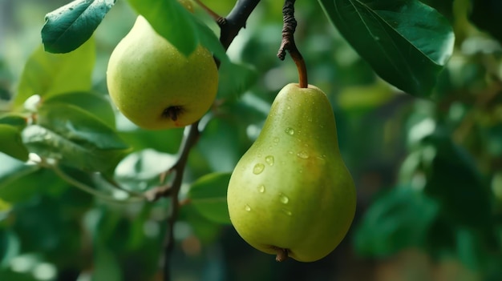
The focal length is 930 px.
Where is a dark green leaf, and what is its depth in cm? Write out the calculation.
Pixel: (74, 138)
Edge pixels: (30, 126), (123, 154)
Apparent size = sqrt((123 - 30)**2 + (154 - 126)**2) = 97 px
True size ~ 6.3 cm
Depth = focal length * true size / apparent size = 930 * 6.3 / 97 = 60.4 cm
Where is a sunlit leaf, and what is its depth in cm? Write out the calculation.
Pixel: (87, 105)
Edge pixels: (49, 97), (114, 113)
Apparent size = sqrt((114 - 49)**2 + (113 - 97)**2) = 67 px
True size ~ 4.7 cm
Depth = focal length * true size / apparent size = 930 * 4.7 / 67 = 65.2 cm
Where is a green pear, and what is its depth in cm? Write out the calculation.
Pixel: (294, 180)
Edge pixels: (283, 258), (302, 89)
Apparent size = sqrt((302 - 283)**2 + (258 - 89)**2) = 170 px
True size ~ 9.2 cm
Depth = focal length * true size / apparent size = 930 * 9.2 / 170 = 50.3 cm
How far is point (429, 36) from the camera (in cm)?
51.0
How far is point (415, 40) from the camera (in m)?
0.51
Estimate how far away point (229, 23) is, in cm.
56.2
